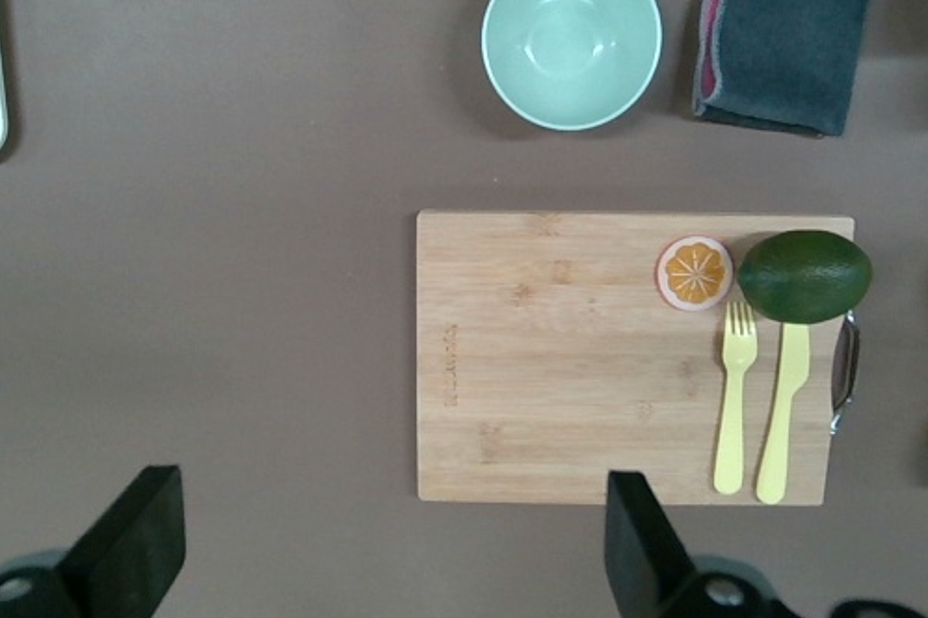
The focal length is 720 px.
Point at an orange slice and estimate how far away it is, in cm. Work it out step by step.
Pixel: (694, 270)
Endpoints: (657, 272), (731, 272)
Size in pixels = 731 - 657 = 74 px
Real size ≈ 5.6 cm
Distance = focal length * real size / size in pixels = 720 * 5.6 / 74 = 54.5 cm
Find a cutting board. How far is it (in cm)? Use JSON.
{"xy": [562, 376], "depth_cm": 56.6}
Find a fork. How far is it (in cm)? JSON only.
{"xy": [739, 345], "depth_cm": 54.7}
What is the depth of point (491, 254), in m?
0.55
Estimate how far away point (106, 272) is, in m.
0.58
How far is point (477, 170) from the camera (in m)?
0.55
